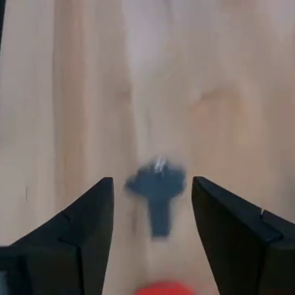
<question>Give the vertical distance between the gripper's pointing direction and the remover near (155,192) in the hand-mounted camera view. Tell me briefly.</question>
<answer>Nudge it 3.0 centimeters down.</answer>
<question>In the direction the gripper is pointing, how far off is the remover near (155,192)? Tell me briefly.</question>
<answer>5.0 centimeters.</answer>
